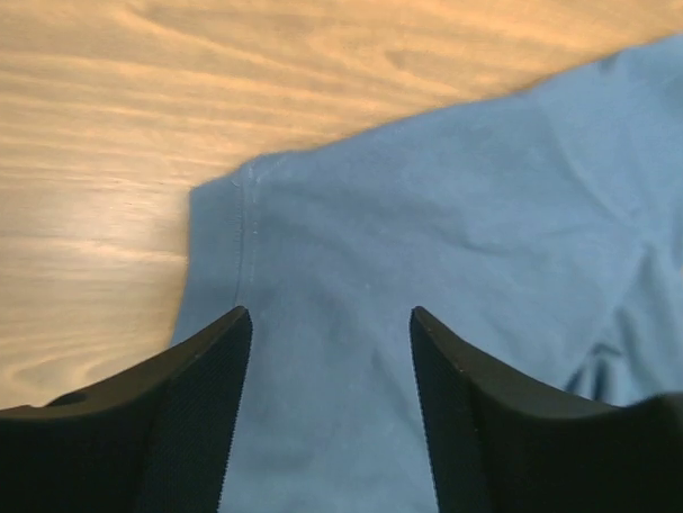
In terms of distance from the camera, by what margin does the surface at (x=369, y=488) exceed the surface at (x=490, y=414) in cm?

About 17.5 cm.

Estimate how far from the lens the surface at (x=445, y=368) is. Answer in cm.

About 9.5 cm.

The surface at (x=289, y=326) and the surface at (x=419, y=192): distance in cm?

About 10.1 cm.

